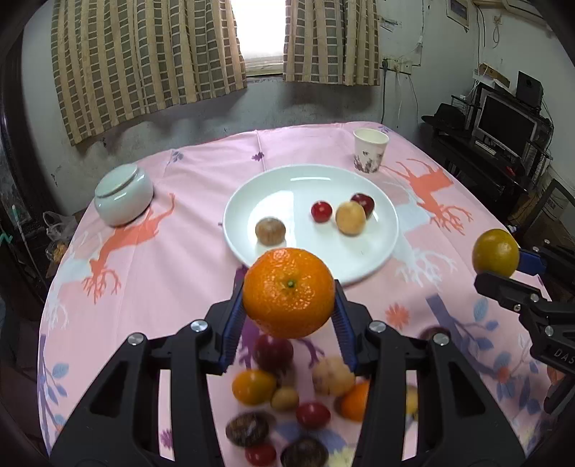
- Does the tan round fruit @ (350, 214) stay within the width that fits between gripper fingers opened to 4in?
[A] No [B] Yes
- B
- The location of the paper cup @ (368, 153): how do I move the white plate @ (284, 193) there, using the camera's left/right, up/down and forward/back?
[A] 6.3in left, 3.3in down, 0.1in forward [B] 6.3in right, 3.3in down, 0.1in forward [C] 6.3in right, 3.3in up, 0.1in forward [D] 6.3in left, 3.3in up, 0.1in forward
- C
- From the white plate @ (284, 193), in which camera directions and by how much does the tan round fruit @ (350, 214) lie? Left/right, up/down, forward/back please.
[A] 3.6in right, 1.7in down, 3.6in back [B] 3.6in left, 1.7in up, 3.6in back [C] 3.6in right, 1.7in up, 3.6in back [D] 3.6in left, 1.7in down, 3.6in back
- A
